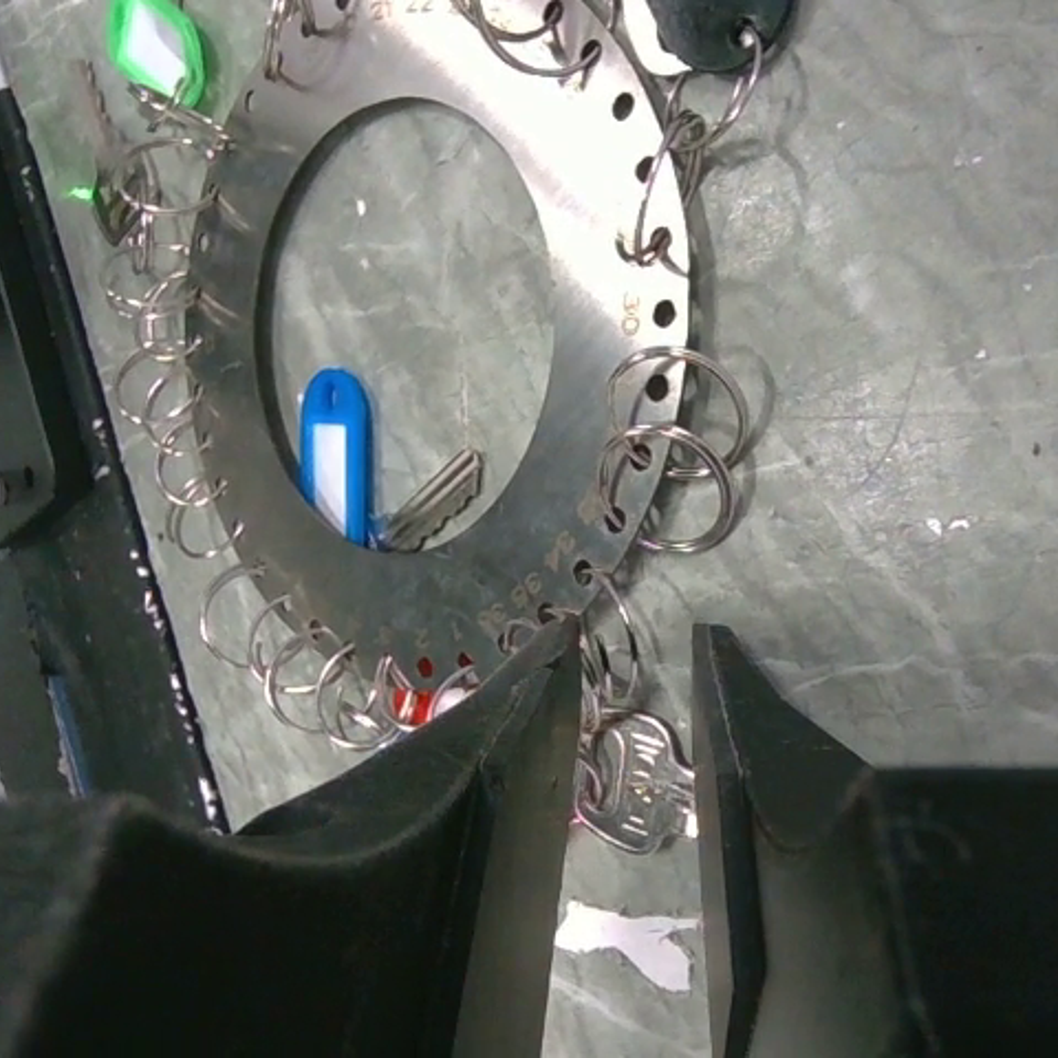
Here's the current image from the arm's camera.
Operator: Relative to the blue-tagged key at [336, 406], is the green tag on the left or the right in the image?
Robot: Left.
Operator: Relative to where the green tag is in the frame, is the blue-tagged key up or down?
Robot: Down.
